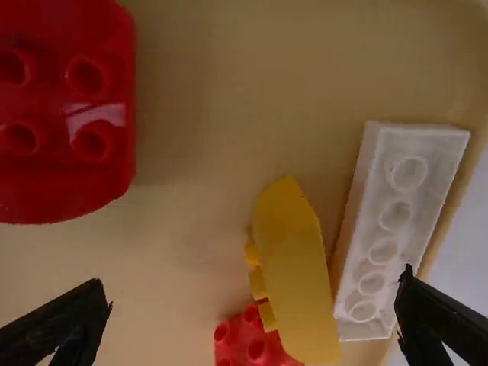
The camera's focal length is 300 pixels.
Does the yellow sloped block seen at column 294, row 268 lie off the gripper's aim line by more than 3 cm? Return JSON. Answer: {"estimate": false}
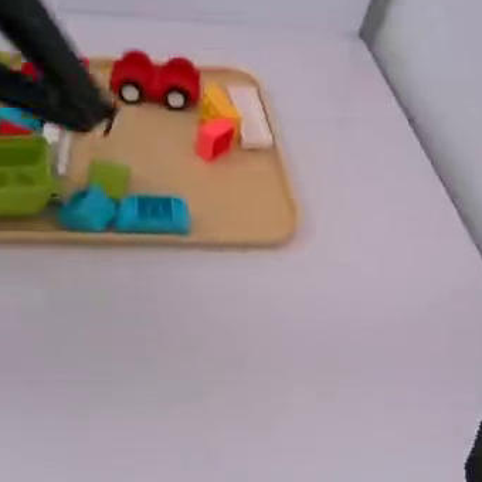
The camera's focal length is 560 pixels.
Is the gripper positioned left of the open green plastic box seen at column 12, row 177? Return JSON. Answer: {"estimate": false}
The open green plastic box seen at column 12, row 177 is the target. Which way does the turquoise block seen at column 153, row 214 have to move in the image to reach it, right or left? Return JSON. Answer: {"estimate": "left"}
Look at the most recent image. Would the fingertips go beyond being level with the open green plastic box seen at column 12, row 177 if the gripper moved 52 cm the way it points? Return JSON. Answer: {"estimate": true}
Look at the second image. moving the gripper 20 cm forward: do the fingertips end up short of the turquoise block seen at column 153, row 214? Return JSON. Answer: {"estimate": true}
